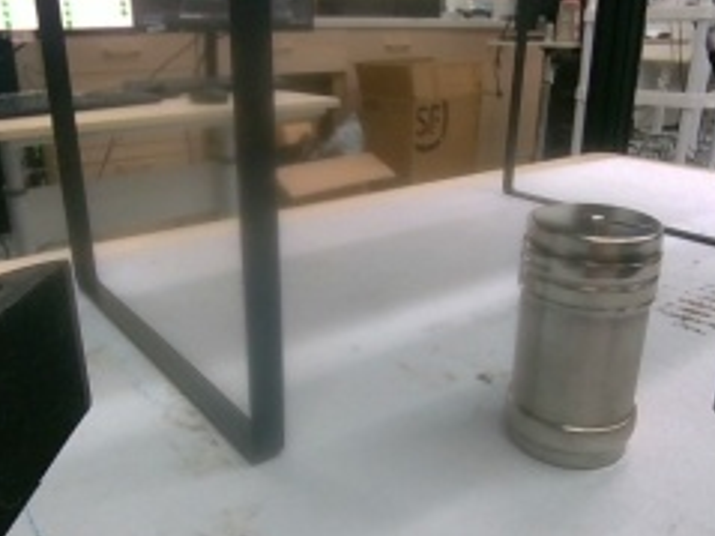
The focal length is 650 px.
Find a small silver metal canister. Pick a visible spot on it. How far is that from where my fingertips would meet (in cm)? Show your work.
Where the fingertips would meet: pixel (391, 304), depth ≈ 11.4 cm
Small silver metal canister: pixel (593, 244), depth ≈ 18.7 cm
Forward = object depth − fingertip depth = 18.7 − 11.4 = 7.3 cm
Right of the fingertips ≈ 6.5 cm
Down from the fingertips ≈ -1.3 cm
Total distance = √(forward² + right² + down²) = √(7.3² + 6.5² + (-1.3)²) = 9.9 cm
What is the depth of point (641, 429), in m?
0.233
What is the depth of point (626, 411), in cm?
21.1
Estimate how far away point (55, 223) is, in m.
1.666
